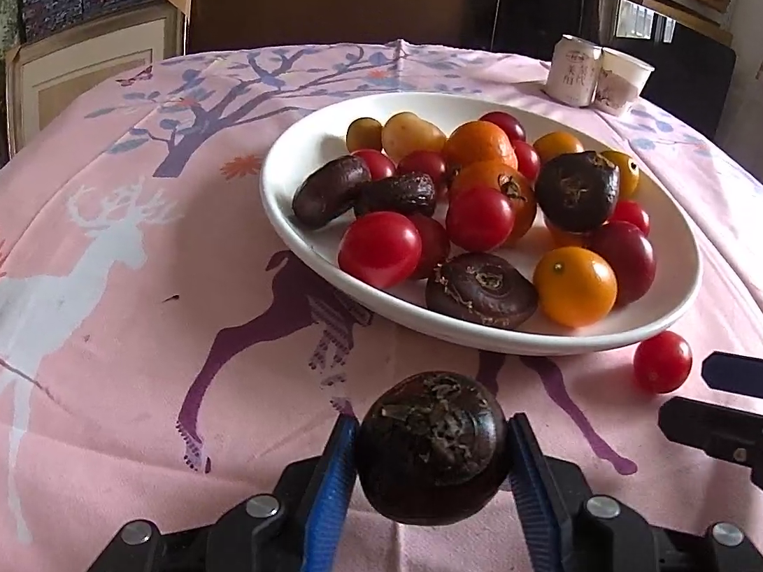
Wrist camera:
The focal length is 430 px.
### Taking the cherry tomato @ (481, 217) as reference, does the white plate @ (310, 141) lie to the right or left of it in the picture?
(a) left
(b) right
(a)

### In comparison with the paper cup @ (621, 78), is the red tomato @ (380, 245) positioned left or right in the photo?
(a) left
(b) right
(a)

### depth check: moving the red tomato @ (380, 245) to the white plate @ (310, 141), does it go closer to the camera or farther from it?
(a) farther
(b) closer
(a)

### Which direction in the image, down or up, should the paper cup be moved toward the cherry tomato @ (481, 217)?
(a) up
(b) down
(b)

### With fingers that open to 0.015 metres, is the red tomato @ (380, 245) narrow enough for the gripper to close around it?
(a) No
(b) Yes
(a)

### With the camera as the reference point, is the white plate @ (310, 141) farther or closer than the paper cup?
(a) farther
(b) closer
(b)

